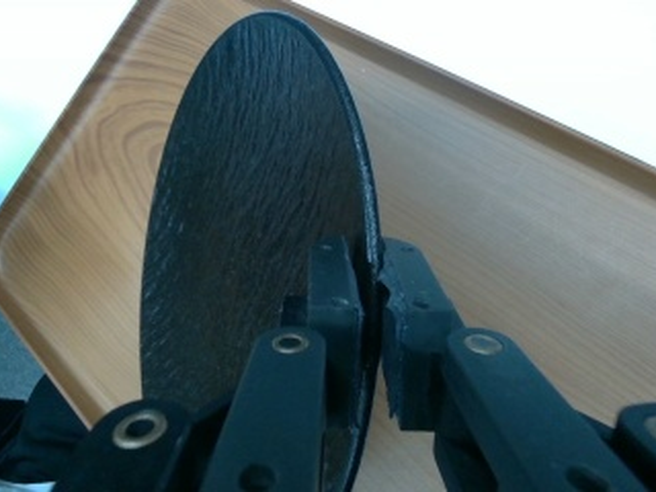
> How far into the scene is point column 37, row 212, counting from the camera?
31.4 centimetres
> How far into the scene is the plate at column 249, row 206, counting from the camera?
17.7 centimetres
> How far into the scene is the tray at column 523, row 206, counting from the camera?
20.4 centimetres
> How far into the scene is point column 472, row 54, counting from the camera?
23.0 centimetres
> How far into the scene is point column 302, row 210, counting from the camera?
14.8 centimetres
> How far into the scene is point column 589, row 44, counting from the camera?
21.2 centimetres
